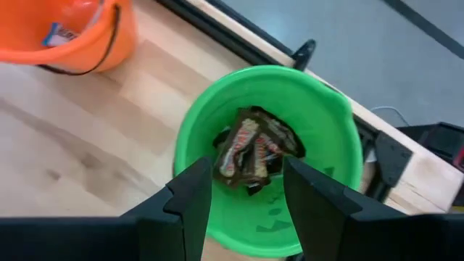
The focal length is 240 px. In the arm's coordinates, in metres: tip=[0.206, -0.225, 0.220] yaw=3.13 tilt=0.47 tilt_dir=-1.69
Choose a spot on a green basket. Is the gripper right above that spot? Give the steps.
Green basket: at (250, 225)
Spot straight below the gripper: (231, 160)
Error right in the picture ≈ 0.016 m
Error up in the picture ≈ -0.064 m
Picture right, in the arm's axes = (cos(yaw), sin(yaw)) = (cos(3.13), sin(3.13)) = (-1.000, 0.012)
Picture up, in the arm's axes = (-sin(yaw), cos(yaw)) = (-0.012, -1.000)
Move = error right × picture right + error up × picture up = 0.016 × (-1.000, 0.012) + (-0.064) × (-0.012, -1.000) = (-0.015, 0.064) m
Goal = tip + move = (0.206, -0.225) + (-0.015, 0.064) = (0.191, -0.161) m
Distance to move = √((-0.015)² + 0.064²) = 0.066 m
Lined up (within 0.02 m)? 0.066 ≥ 0.02, so no
